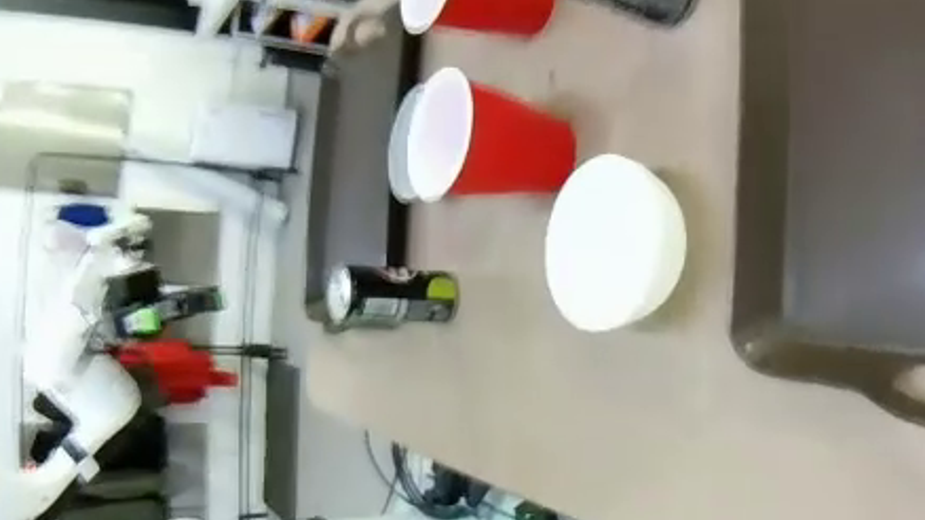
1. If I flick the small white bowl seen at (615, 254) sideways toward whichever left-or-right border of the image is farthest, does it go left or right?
left
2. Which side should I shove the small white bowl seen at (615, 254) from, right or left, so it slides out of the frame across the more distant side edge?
right
